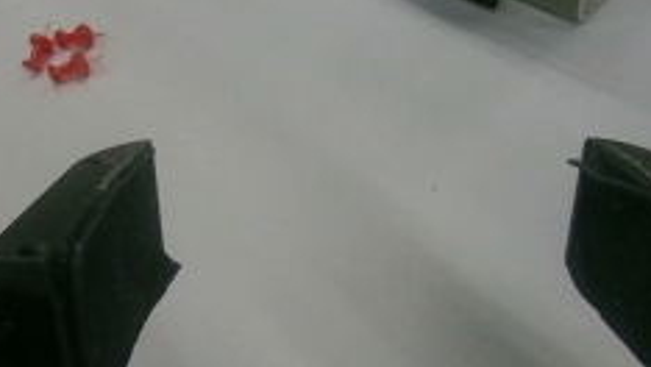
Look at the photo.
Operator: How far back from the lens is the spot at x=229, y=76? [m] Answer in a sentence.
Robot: The spot at x=229, y=76 has a depth from the camera of 0.203 metres.
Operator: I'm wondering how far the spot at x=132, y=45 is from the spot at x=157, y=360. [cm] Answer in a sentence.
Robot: The 3D distance between the spot at x=157, y=360 and the spot at x=132, y=45 comes to 12.3 centimetres.
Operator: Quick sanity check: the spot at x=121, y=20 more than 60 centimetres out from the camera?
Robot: No
